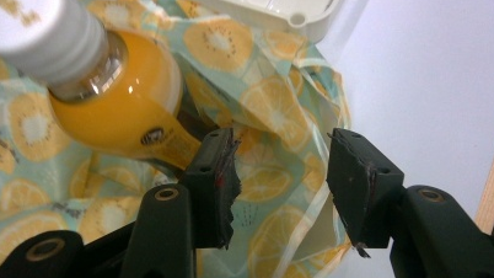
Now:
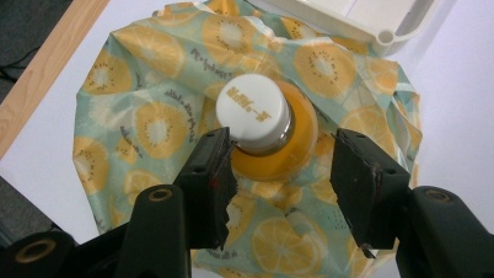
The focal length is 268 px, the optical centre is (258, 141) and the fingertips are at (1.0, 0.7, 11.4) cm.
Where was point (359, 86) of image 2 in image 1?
[258, 57]
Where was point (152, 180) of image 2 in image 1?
[31, 190]
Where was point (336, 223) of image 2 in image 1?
[244, 219]
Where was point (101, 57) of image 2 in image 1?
out of view
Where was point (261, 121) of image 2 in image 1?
[27, 27]
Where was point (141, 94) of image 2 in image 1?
[13, 84]
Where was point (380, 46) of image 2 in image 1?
[293, 29]
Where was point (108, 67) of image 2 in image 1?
out of view
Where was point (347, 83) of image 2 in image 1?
[245, 55]
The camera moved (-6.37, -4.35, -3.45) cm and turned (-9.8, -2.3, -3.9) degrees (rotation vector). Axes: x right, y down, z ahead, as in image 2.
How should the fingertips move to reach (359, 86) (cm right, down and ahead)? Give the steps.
Match in image 1: (258, 57)
Lens distortion: small
Without the rotation = (258, 57) rotated by (9.8, 2.3, 3.9) degrees = (277, 4)
Shift in x = 277 - 359 = -82 px
Pixels from centre = 277 - 258 = 19 px
Depth = (focal length * move right - pixels from centre * move ahead) / shift = (268 * (-6.37) - 19 * (-3.45)) / (-82) = (-1707.16 - (-65.55)) / (-82) = -1641.61 / (-82) = 20.0 cm
Right of the camera = (x - centre x) * depth / focal length = (359 - 258) * 20.0 / 268 = 7.5 cm
Down from the camera = (y - centre y) * depth / focal length = (86 - 141) * 20.0 / 268 = -4.1 cm
Offset = (right, down, depth) - fingertips = (7.5, -4.1, 20.0) - (1.0, 0.7, 11.4) = (6.5, -4.8, 8.6) cm
Between the fingers? no
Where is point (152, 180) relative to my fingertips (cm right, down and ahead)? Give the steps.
Match in image 1: (31, 190)
Lens distortion: small
Without the rotation = (31, 190) rotated by (9.8, 2.3, 3.9) degrees = (50, 128)
Shift in x = 50 - 152 = -102 px
Pixels from centre = 50 - 258 = -208 px
Depth = (focal length * move right - pixels from centre * move ahead) / shift = (268 * (-6.37) - (-208) * (-3.45)) / (-102) = (-1707.16 - 717.6) / (-102) = -2424.76 / (-102) = 23.8 cm
Right of the camera = (x - centre x) * depth / focal length = (152 - 258) * 23.8 / 268 = -9.4 cm
Down from the camera = (y - centre y) * depth / focal length = (180 - 141) * 23.8 / 268 = 3.5 cm
Offset = (right, down, depth) - fingertips = (-9.4, 3.5, 23.8) - (1.0, 0.7, 11.4) = (-10.4, 2.8, 12.4) cm
Between the fingers? no
